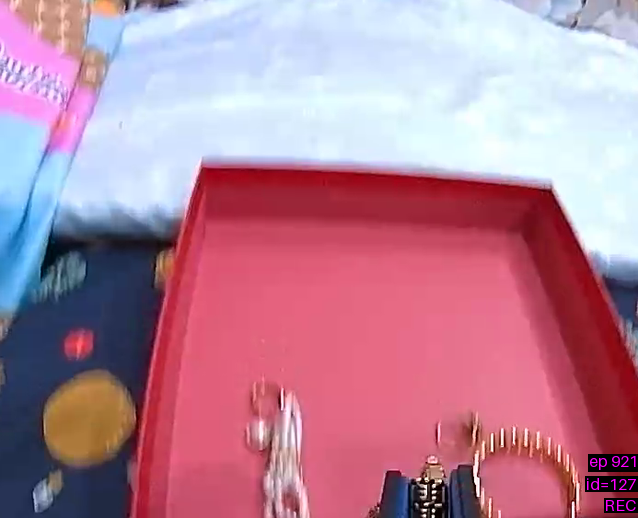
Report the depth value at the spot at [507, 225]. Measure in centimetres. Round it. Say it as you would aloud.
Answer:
forty centimetres
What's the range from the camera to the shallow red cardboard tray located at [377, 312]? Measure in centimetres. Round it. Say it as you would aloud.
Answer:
thirty-four centimetres
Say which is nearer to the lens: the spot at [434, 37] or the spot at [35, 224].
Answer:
the spot at [35, 224]
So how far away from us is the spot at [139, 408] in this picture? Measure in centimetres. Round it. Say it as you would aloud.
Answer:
twenty-nine centimetres
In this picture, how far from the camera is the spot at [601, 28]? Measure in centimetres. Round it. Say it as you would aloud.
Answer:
one hundred three centimetres
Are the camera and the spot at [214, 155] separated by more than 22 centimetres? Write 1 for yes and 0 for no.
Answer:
1
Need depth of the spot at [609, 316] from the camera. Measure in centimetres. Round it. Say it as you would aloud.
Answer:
twenty-eight centimetres
